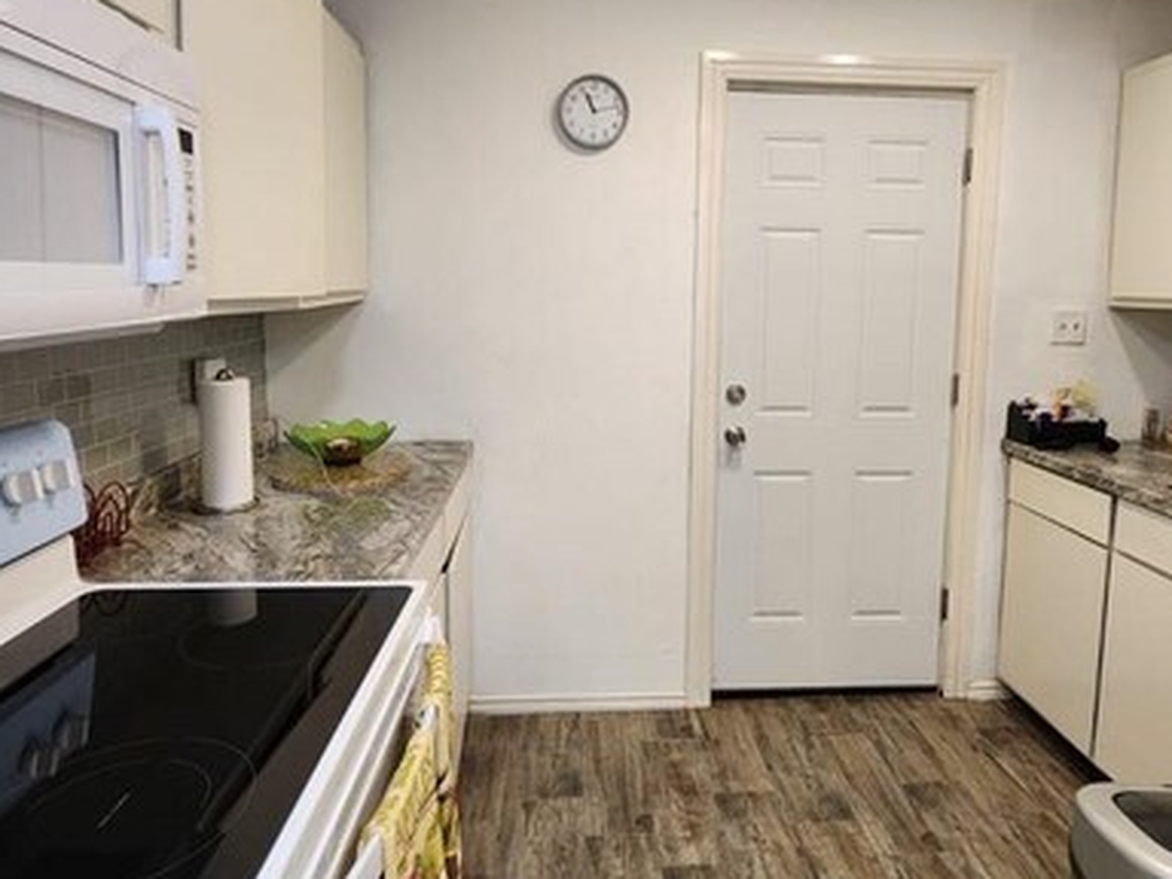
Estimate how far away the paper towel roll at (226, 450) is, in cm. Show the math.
Opposite edges: (224, 369), (228, 513)
Physical size ~ 31.1 cm
Apparent size = sqrt((228 - 224)**2 + (513 - 369)**2) = 144 px
Focal length ~ 820 px
Distance = focal length * physical size / apparent size = 820 * 31.1 / 144 = 177.1 cm
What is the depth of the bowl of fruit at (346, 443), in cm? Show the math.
Opposite edges: (286, 438), (394, 430)
Physical size ~ 27.5 cm
Apparent size = sqrt((394 - 286)**2 + (438 - 430)**2) = 108 px
Distance = focal length * physical size / apparent size = 820 * 27.5 / 108 = 208.8 cm
